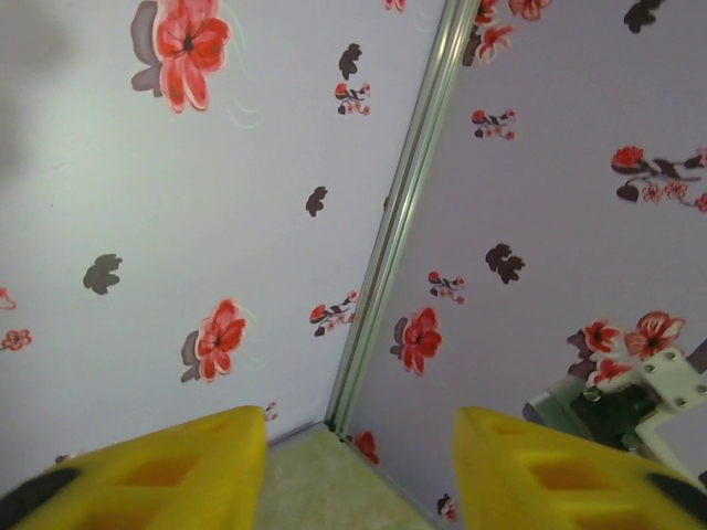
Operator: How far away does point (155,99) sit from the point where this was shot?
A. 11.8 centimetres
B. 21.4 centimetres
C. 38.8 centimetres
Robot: C.
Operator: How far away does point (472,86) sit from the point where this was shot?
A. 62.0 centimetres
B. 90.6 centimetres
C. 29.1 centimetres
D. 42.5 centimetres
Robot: A.
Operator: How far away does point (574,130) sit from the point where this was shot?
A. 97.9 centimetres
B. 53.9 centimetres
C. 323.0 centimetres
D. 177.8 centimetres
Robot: B.
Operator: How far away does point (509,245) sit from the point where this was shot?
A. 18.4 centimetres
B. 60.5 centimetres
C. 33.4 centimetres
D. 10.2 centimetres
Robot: B.
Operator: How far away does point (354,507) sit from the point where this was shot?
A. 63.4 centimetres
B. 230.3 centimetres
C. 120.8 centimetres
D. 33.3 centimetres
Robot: A.
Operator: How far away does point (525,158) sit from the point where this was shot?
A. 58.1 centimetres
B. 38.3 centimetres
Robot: A.
